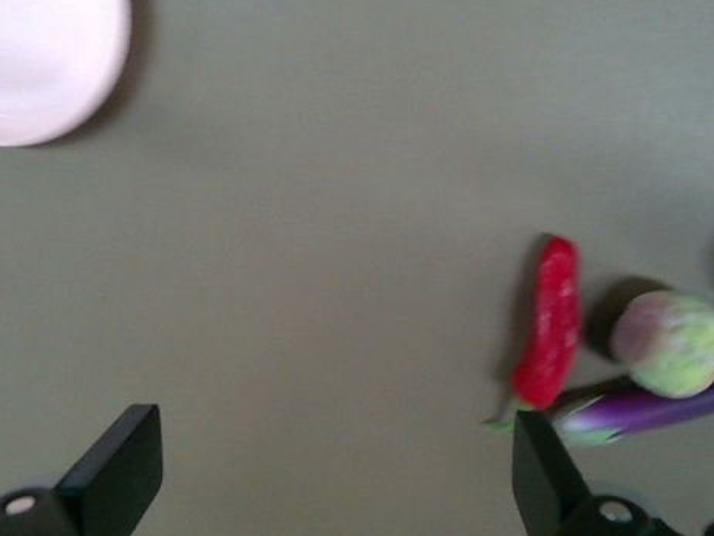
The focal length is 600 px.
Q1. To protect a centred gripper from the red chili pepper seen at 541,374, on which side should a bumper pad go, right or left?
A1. Right

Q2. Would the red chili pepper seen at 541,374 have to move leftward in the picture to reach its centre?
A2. Yes

